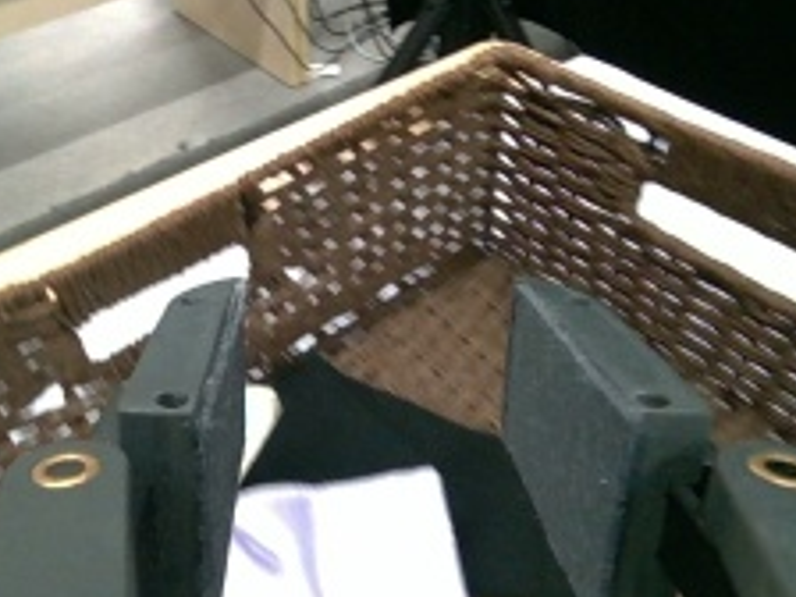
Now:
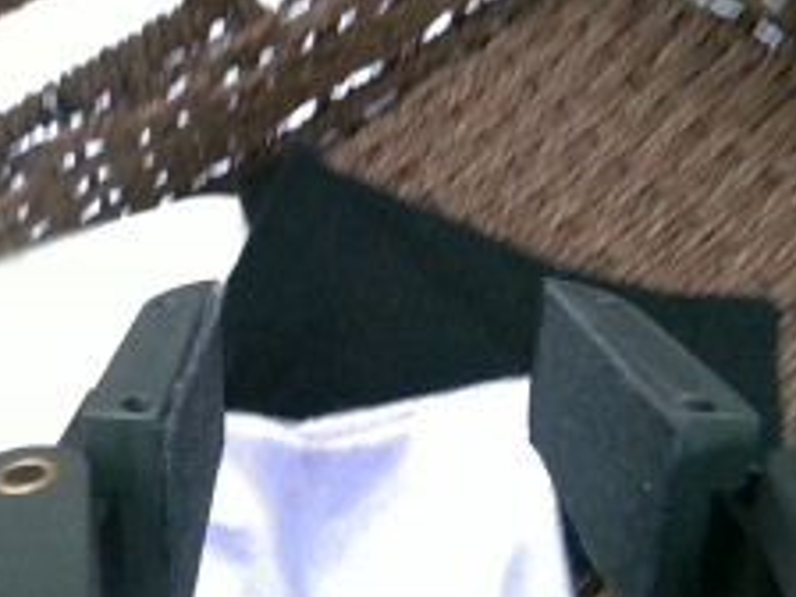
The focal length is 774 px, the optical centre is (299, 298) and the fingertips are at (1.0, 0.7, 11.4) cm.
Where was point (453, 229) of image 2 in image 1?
[400, 402]
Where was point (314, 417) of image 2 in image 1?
[323, 481]
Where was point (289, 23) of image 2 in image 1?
[303, 289]
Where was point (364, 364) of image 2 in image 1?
[349, 464]
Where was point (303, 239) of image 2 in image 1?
[315, 400]
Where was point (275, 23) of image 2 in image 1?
[295, 289]
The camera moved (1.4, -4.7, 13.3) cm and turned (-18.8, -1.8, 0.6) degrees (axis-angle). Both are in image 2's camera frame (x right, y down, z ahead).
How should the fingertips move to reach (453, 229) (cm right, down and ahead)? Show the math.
Match in image 1: (400, 402)
Lens distortion: small
With the camera's turn undone = (400, 402) rotated by (18.8, 1.8, -0.6) degrees = (426, 144)
Parallax in y = 144 - 229 = -85 px
Pixels from centre = 144 - 298 = -154 px
Depth = (focal length * move down - pixels from centre * move ahead) / parallax = (774 * (-4.7) - (-154) * 13.3) / (-85) = (-3637.8 - (-2048.2)) / (-85) = -1589.6 / (-85) = 18.7 cm
Right of the camera = (x - centre x) * depth / focal length = (453 - 299) * 18.7 / 774 = 3.7 cm
Down from the camera = (y - centre y) * depth / focal length = (229 - 298) * 18.7 / 774 = -1.7 cm
Offset = (right, down, depth) - fingertips = (3.7, -1.7, 18.7) - (1.0, 0.7, 11.4) = (2.7, -2.4, 7.3) cm
Is that point where the fingertips would close? no
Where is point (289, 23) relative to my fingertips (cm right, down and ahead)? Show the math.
Match in image 1: (303, 289)
Lens distortion: small
With the camera's turn undone = (303, 289) rotated by (18.8, 1.8, -0.6) degrees = (327, 24)
Parallax in x = 327 - 289 = 38 px
Pixels from centre = 327 - 299 = 28 px
Depth = (focal length * move right - pixels from centre * move ahead) / parallax = (774 * 1.4 - 28 * 13.3) / 38 = (1083.6 - 372.4) / 38 = 711.2 / 38 = 18.7 cm
Right of the camera = (x - centre x) * depth / focal length = (289 - 299) * 18.7 / 774 = -0.2 cm
Down from the camera = (y - centre y) * depth / focal length = (23 - 298) * 18.7 / 774 = -6.6 cm
Offset = (right, down, depth) - fingertips = (-0.2, -6.6, 18.7) - (1.0, 0.7, 11.4) = (-1.2, -7.3, 7.3) cm
Is that point where the fingertips would close? no
